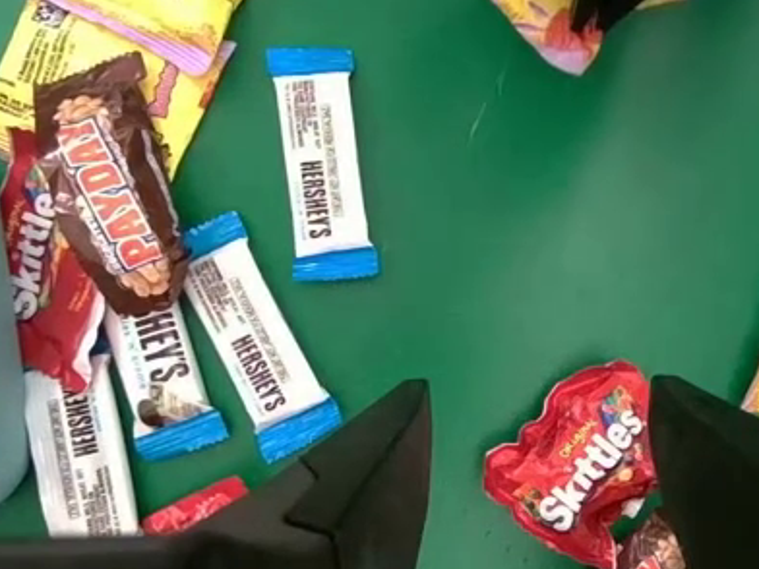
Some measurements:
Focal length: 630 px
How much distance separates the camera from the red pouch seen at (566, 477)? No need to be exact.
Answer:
About 0.24 m from the camera.
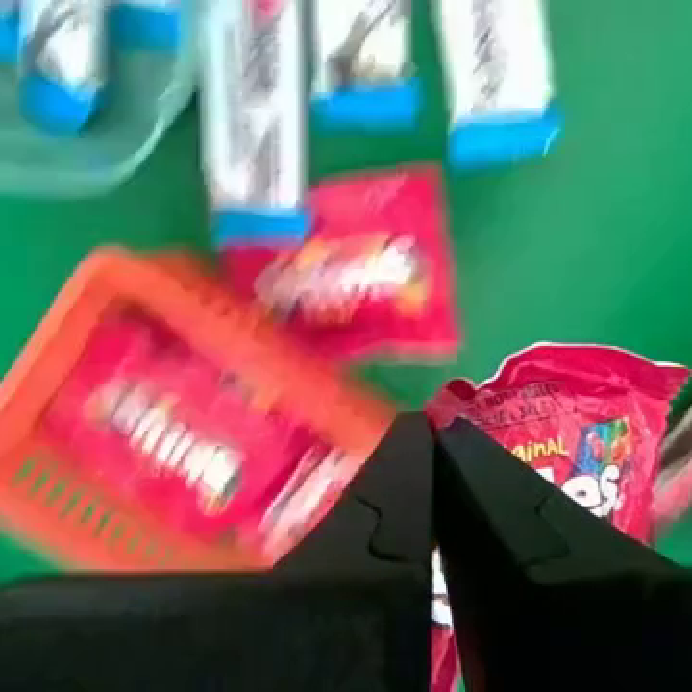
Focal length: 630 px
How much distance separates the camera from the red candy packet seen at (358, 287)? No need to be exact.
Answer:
About 0.22 m from the camera.
